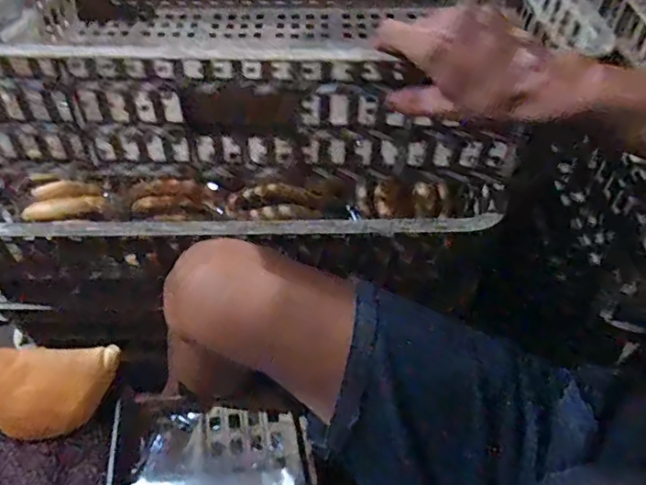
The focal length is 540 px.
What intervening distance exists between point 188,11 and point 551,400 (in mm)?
672

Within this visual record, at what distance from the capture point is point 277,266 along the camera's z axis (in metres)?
0.428

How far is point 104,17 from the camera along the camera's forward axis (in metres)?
0.756

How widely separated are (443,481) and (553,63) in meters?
0.310

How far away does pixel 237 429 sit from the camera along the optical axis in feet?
1.878

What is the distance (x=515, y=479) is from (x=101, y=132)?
0.435 m

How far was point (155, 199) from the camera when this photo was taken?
62.1 centimetres

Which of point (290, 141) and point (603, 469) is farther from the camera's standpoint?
point (290, 141)

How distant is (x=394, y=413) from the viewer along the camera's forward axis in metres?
0.427

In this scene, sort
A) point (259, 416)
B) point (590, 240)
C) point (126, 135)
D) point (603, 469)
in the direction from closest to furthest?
point (603, 469) → point (126, 135) → point (259, 416) → point (590, 240)

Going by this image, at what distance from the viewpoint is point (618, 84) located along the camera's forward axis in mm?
355

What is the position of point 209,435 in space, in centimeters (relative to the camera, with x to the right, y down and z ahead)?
(-11.9, 19.9, 56.3)

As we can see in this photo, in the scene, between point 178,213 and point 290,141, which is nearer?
point 290,141

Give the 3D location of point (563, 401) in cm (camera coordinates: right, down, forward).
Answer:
(17.4, 11.5, 41.8)

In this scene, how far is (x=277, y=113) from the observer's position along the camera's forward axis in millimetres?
454

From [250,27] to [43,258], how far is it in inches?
16.53

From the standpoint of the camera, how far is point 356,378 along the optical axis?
430 millimetres

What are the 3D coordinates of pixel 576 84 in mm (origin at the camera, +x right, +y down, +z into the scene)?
(165, -104, 361)

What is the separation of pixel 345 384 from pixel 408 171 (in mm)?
204

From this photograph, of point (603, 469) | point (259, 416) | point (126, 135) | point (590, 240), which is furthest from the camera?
point (590, 240)

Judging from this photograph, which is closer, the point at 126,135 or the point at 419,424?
the point at 419,424

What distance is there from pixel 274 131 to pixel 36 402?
0.331 metres

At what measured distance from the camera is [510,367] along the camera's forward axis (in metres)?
0.430
